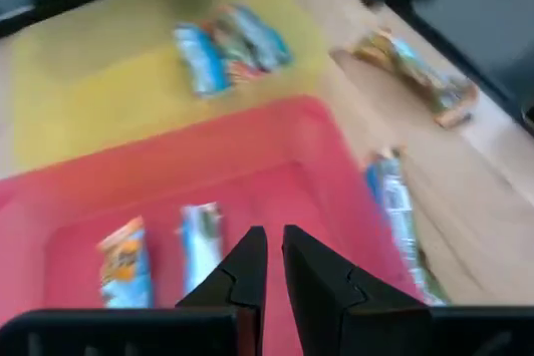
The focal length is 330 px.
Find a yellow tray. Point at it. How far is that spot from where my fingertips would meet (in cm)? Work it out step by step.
Where the fingertips would meet: pixel (271, 235), depth ≈ 11.0 cm
Yellow tray: pixel (103, 95), depth ≈ 37.0 cm
Forward = object depth - fingertip depth = 37.0 - 11.0 = 26.0 cm
Right of the fingertips ≈ -16.8 cm
Down from the fingertips ≈ -11.4 cm
Straight-line distance = sqrt(forward^2 + right^2 + down^2) = sqrt(26.0^2 + (-16.8)^2 + (-11.4)^2) = 33.0 cm
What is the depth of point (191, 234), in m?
0.226
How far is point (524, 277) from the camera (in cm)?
21.1
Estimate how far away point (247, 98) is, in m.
0.323
